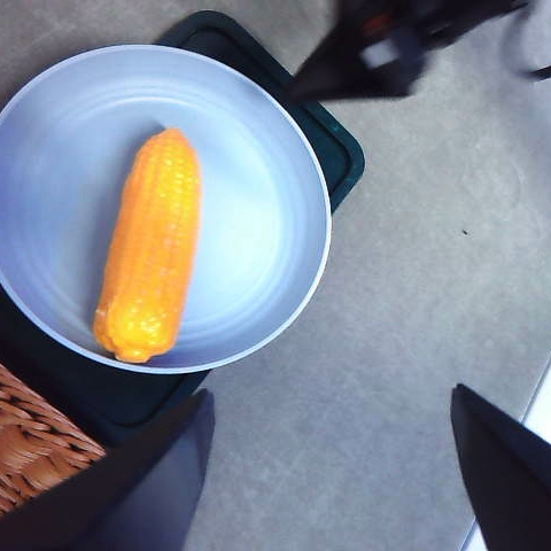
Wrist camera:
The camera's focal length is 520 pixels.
depth check: the flat black tray vs the yellow-orange corn, which is farther
Answer in a sentence.
I'd go with the flat black tray.
What's the end-to-end length of the yellow-orange corn? Tell me briefly.
13.9 centimetres.
In terms of depth, which comes first from the camera: the brown wicker basket or the light-blue plate? Tell me briefly.
Looks like the brown wicker basket.
